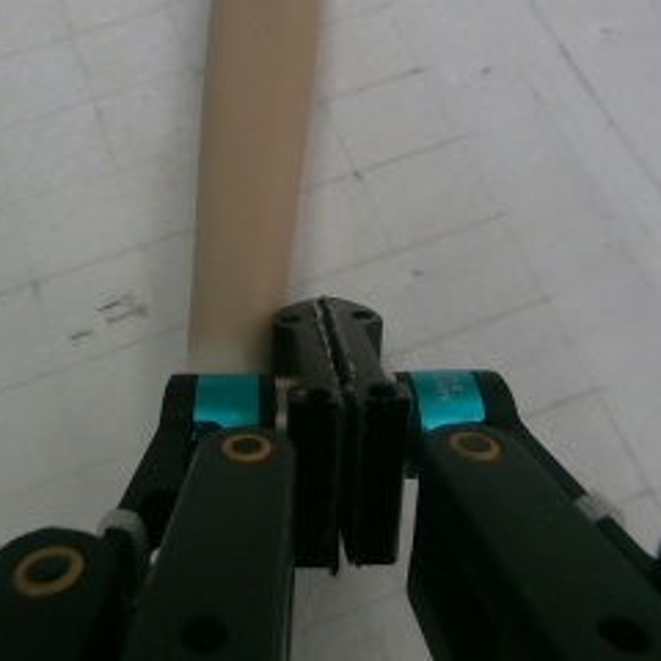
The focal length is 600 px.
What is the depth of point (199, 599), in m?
0.048
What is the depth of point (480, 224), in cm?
12.2
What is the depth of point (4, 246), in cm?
12.4
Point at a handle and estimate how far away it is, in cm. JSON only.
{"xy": [254, 152], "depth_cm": 12.1}
